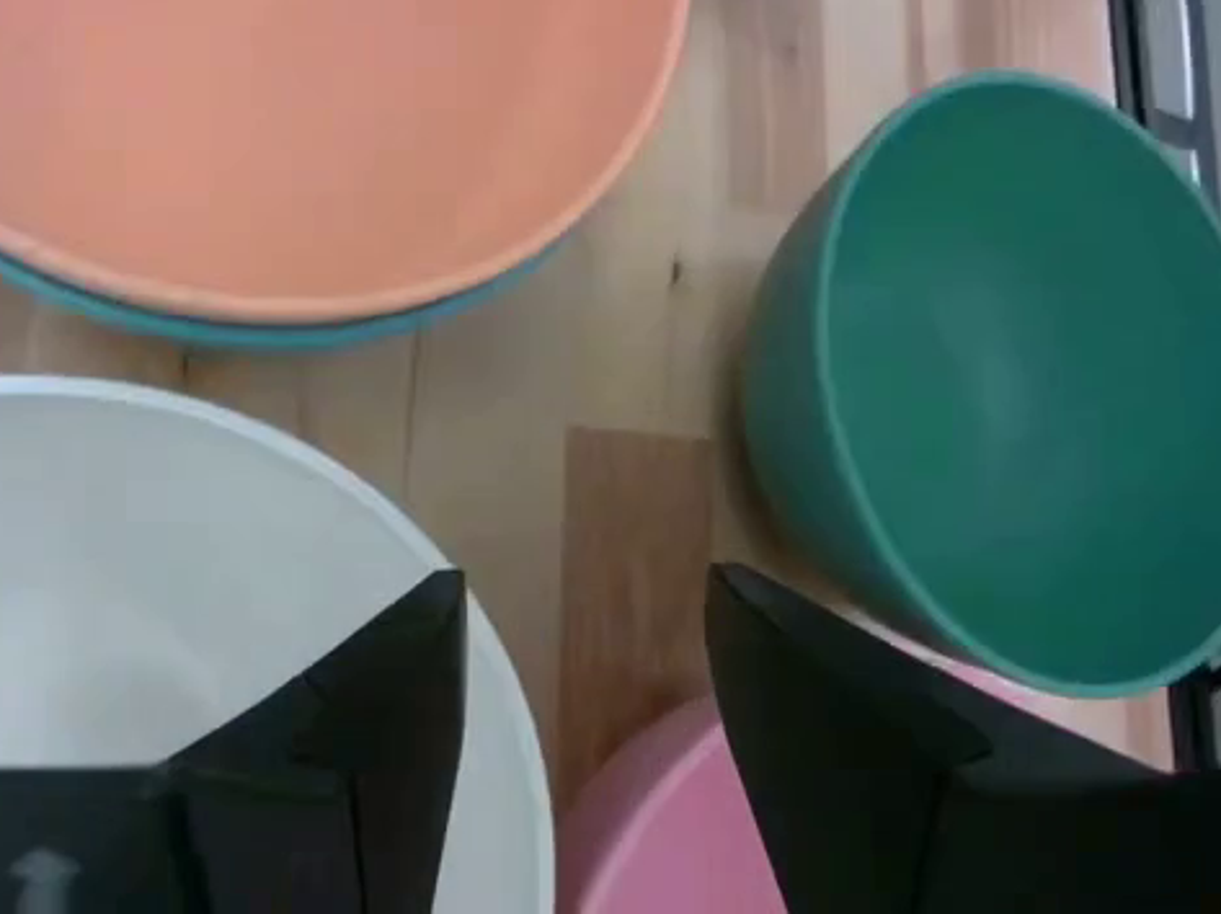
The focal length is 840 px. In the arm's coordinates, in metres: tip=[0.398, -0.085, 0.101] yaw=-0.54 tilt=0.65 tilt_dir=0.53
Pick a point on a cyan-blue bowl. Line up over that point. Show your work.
Cyan-blue bowl: pixel (246, 334)
Where the gripper would land: (406, 620)
Offset right in the picture: about -0.044 m
Offset up in the picture: about 0.041 m
Picture right, in the arm's axes = (cos(yaw), sin(yaw)) = (cos(-0.54), sin(-0.54)) = (0.858, -0.514)
Picture up, in the arm's axes = (-sin(yaw), cos(yaw)) = (0.514, 0.858)
Move = offset right * picture right + offset up * picture up = -0.044 * (0.858, -0.514) + 0.041 * (0.514, 0.858) = (-0.017, 0.058) m
Target = tip + move = (0.398, -0.085) + (-0.017, 0.058) = (0.381, -0.027) m
Distance to move = sqrt((-0.017)^2 + 0.058^2) = 0.060 m
Lined up before moving (within 0.02 m)? 0.060 >= 0.02, so no
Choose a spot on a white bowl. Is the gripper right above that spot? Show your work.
White bowl: pixel (9, 628)
Where the gripper would land: (406, 620)
Offset right in the picture: about -0.083 m
Offset up in the picture: about -0.002 m
Picture right, in the arm's axes = (cos(yaw), sin(yaw)) = (cos(-0.54), sin(-0.54)) = (0.858, -0.514)
Picture up, in the arm's axes = (-sin(yaw), cos(yaw)) = (0.514, 0.858)
Move = offset right * picture right + offset up * picture up = -0.083 * (0.858, -0.514) + (-0.002) * (0.514, 0.858) = (-0.072, 0.041) m
Target = tip + move = (0.398, -0.085) + (-0.072, 0.041) = (0.326, -0.044) m
Distance to move = sqrt((-0.072)^2 + 0.041^2) = 0.083 m
Lined up (within 0.02 m)? 0.083 >= 0.02, so no
